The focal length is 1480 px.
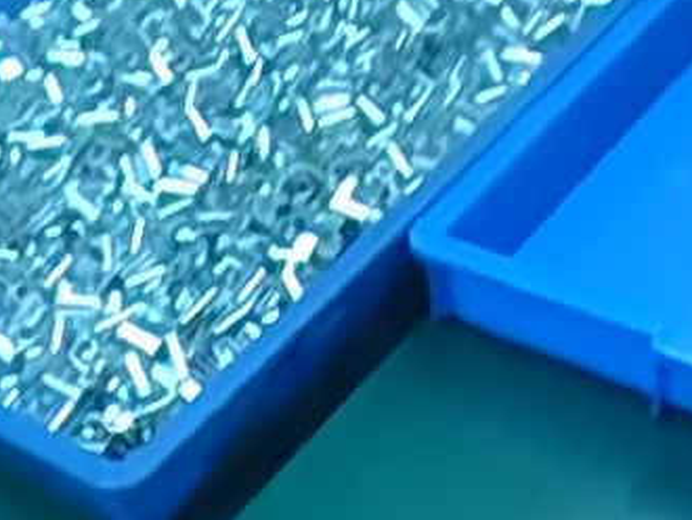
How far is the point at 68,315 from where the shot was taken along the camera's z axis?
0.537 meters

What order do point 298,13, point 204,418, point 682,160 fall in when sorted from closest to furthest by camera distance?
point 204,418 → point 298,13 → point 682,160

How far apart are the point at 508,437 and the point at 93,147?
0.217 meters

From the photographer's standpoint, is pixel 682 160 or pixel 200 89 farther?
pixel 682 160

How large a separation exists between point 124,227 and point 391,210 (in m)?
0.102

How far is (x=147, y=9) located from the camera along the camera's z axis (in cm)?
67.6

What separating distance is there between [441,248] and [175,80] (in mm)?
163

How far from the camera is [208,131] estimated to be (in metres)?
0.610

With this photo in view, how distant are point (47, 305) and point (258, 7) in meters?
0.192

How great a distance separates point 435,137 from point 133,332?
0.514ft

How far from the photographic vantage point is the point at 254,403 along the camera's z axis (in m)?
0.498

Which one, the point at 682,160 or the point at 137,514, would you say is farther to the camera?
the point at 682,160

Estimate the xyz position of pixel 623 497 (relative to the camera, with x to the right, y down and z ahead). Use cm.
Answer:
(9.3, 8.0, 50.0)

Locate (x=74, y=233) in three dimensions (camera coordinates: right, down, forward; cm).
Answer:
(-10.5, -1.0, 57.1)

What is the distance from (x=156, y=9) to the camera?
675 mm

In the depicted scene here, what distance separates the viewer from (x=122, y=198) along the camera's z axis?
1.926ft

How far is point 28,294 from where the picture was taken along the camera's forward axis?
0.550 meters

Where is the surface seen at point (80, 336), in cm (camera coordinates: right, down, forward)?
(-9.5, 2.7, 52.9)

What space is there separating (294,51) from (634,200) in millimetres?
285

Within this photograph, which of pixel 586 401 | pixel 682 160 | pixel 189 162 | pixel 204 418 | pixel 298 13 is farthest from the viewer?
pixel 682 160

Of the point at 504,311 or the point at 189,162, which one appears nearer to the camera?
the point at 504,311

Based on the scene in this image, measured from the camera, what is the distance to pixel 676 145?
79.6 cm

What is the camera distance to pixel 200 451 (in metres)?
0.487
